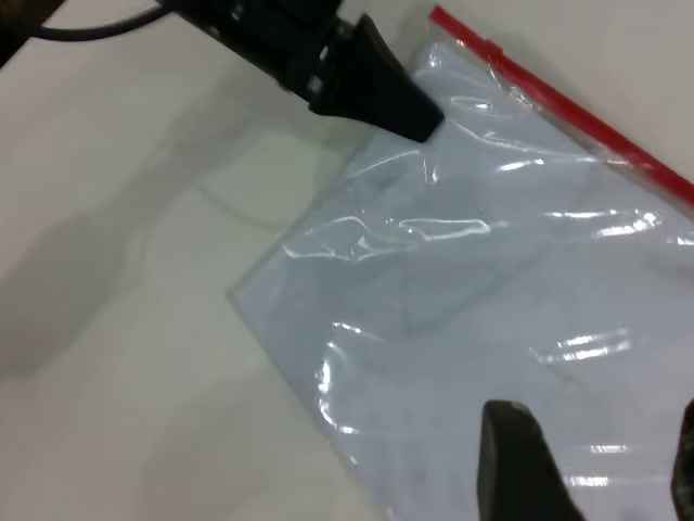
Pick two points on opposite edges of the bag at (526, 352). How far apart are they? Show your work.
Real span ≈ 25.3 cm
Endpoints: (324, 196), (672, 465)
Apparent span = √((672 − 324)² + (465 − 196)²) = 440 px
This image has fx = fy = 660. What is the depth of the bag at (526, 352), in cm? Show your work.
Depth = focal length × real span / apparent span = 660 × 25.3 / 440 = 38.0 cm
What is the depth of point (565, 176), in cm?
37.8
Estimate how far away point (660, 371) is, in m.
0.313
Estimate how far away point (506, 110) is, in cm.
41.4
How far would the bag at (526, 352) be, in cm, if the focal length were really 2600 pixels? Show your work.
Depth = focal length × real span / apparent span = 2600 × 25.3 / 440 = 149.5 cm
